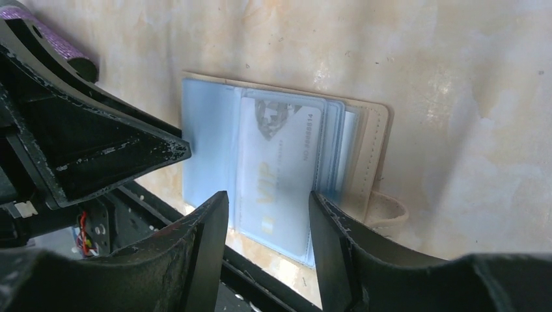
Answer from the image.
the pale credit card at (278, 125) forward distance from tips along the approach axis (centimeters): 3
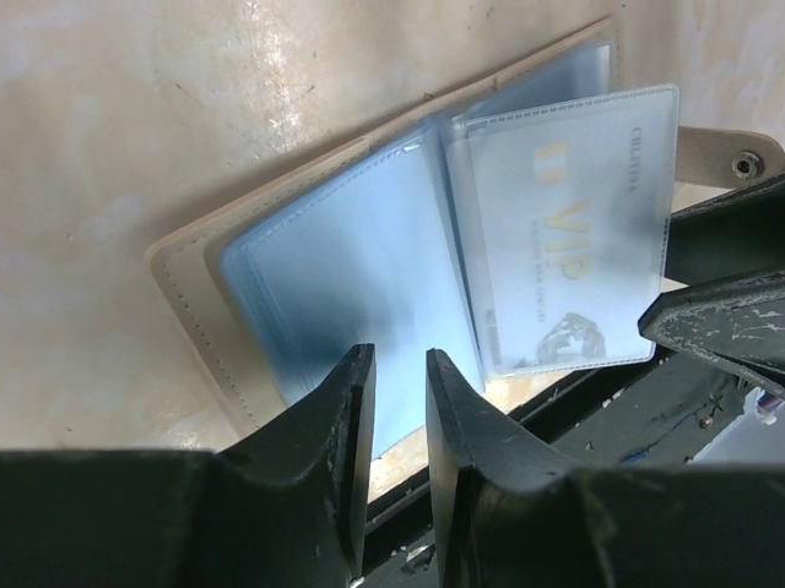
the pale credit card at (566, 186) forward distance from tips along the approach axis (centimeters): 4
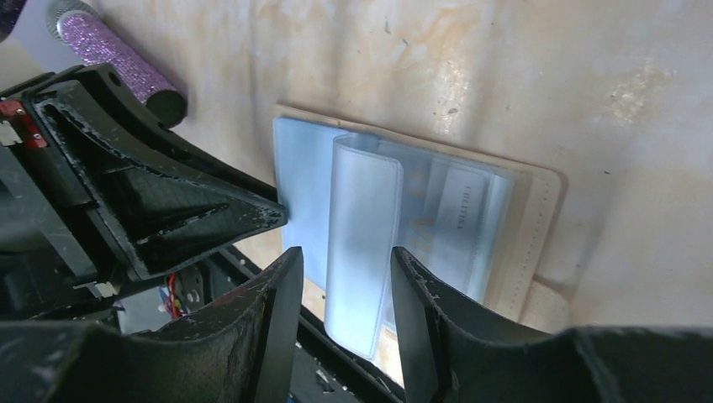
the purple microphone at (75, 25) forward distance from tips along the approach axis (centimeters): 28
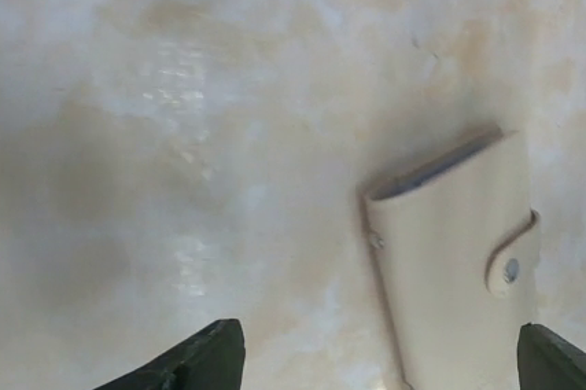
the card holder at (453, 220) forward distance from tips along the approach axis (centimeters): 8
